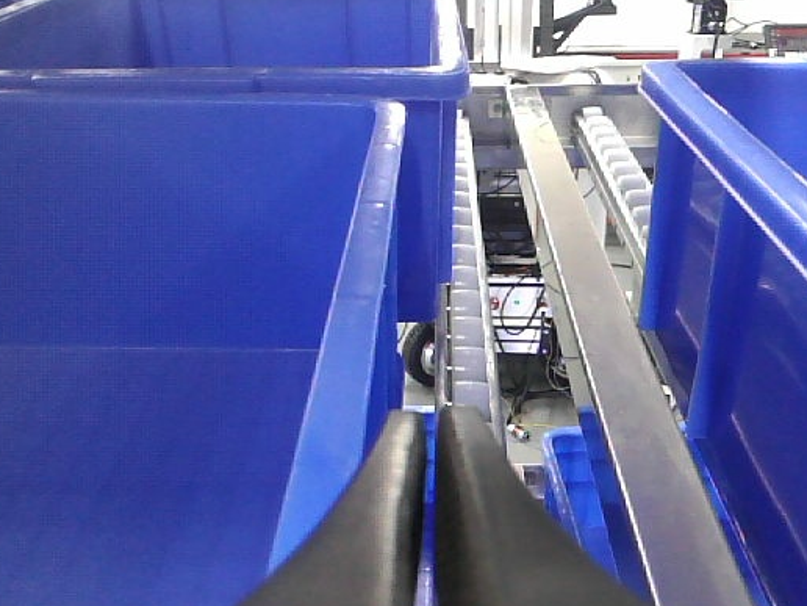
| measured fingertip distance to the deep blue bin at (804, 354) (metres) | 0.227 |
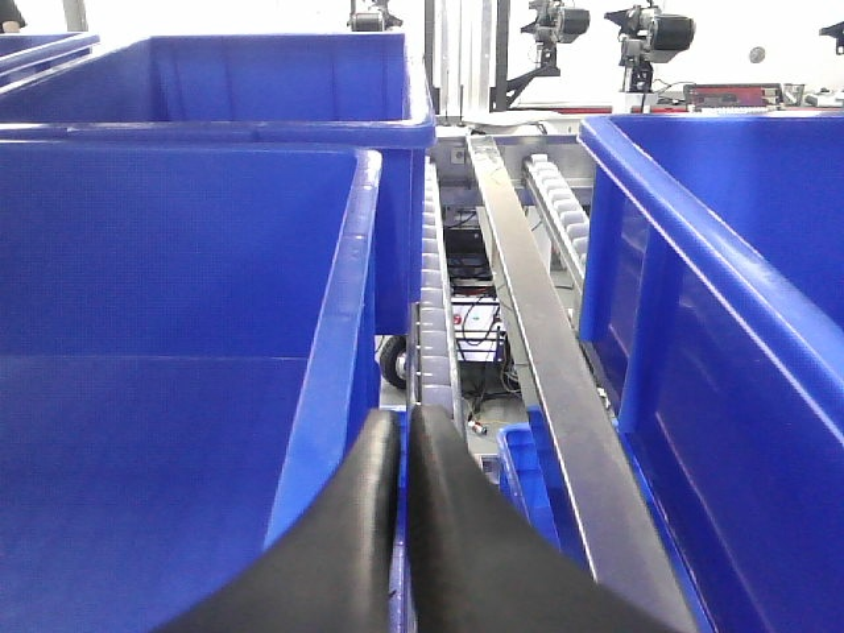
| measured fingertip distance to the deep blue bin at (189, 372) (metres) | 0.377 |
